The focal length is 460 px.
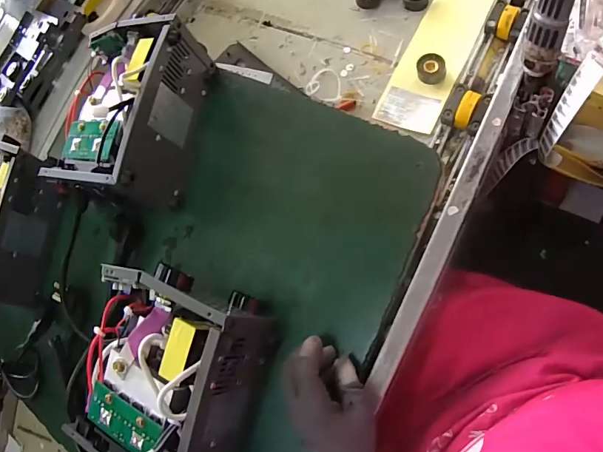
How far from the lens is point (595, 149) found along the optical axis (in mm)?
517

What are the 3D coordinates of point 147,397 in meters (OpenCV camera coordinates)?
(-0.157, 0.165, 0.402)

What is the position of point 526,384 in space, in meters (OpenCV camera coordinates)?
(0.217, 0.171, 0.407)

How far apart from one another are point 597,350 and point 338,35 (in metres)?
0.550

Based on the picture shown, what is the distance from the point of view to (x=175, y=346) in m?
0.387

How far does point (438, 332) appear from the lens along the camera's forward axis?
52.1cm

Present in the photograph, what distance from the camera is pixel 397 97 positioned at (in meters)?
0.568

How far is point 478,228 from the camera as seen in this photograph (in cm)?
106.3

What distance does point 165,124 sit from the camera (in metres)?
0.504

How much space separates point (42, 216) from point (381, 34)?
0.553 m

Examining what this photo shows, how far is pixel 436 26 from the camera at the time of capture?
57.3 cm

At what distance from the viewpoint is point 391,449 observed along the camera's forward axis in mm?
473

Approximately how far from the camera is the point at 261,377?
1.505 feet

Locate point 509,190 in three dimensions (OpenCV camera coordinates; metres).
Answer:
(0.481, -0.077, 0.979)
